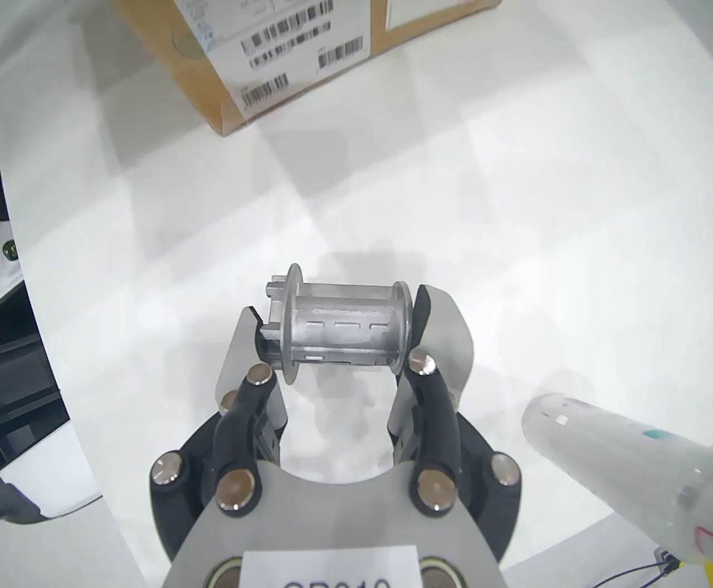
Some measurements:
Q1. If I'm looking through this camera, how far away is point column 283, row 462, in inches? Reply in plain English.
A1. From where the picture was taken, point column 283, row 462 is about 7.0 inches away.

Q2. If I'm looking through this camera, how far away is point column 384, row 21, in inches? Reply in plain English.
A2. From where the picture was taken, point column 384, row 21 is about 6.3 inches away.

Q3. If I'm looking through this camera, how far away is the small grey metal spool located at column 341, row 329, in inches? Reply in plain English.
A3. From where the picture was taken, the small grey metal spool located at column 341, row 329 is about 4.0 inches away.

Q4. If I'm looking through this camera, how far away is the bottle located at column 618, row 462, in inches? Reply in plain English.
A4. From where the picture was taken, the bottle located at column 618, row 462 is about 3.9 inches away.

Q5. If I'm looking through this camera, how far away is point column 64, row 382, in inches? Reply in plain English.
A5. From where the picture was taken, point column 64, row 382 is about 7.6 inches away.

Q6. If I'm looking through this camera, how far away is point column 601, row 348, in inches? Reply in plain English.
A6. From where the picture was taken, point column 601, row 348 is about 6.4 inches away.

